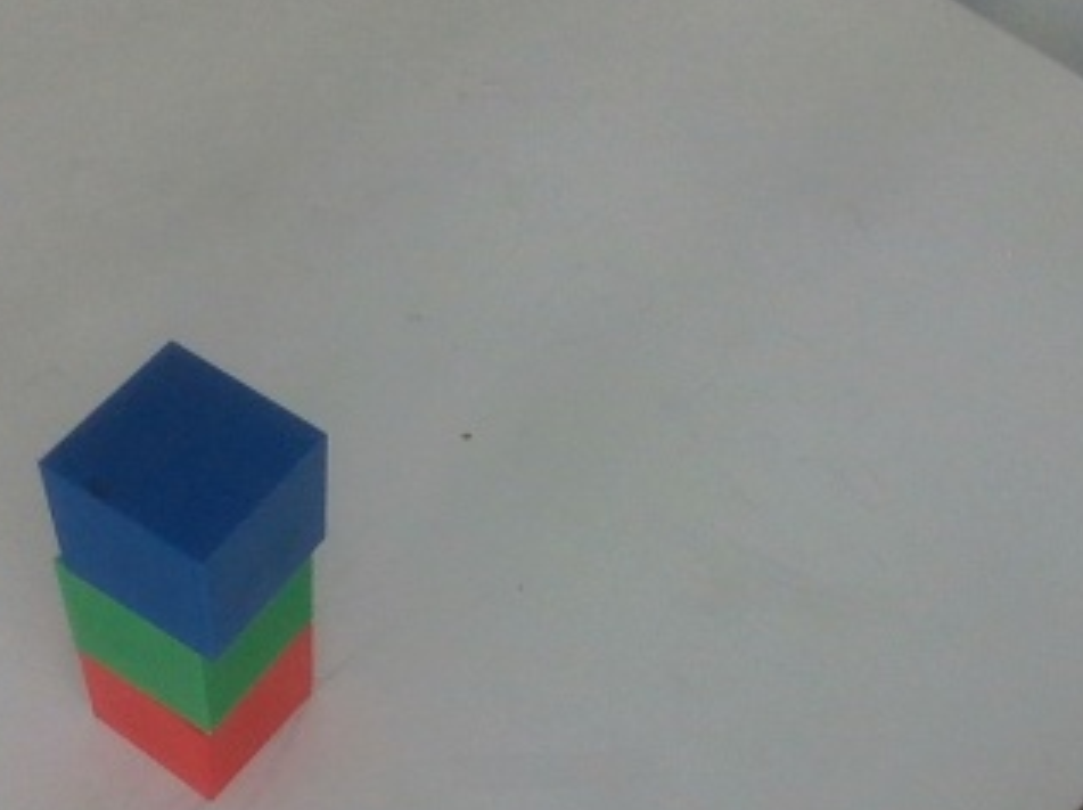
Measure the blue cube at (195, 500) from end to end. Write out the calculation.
Physical size: about 6.8 cm
Endpoints: (80, 426), (295, 565)
Size in the image = sqrt((295 - 80)^2 + (565 - 426)^2) = 256 px
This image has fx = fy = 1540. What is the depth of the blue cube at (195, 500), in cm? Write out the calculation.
Distance = focal length * physical size / size in the image = 1540 * 6.8 / 256 = 40.9 cm
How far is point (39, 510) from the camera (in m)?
0.563
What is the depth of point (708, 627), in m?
0.558
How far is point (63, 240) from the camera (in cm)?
63.3
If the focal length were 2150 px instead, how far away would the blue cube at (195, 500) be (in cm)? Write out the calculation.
Distance = focal length * physical size / size in the image = 2150 * 6.8 / 256 = 57.1 cm
